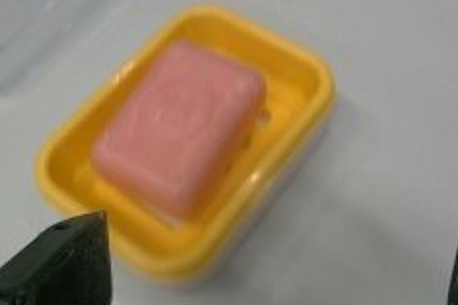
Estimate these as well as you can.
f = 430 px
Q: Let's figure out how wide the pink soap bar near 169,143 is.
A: I'd put it at 5.4 centimeters.
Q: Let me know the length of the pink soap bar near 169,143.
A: I make the pink soap bar near 169,143 about 7.7 centimeters.
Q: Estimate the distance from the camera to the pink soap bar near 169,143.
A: Close to 18.2 centimeters.
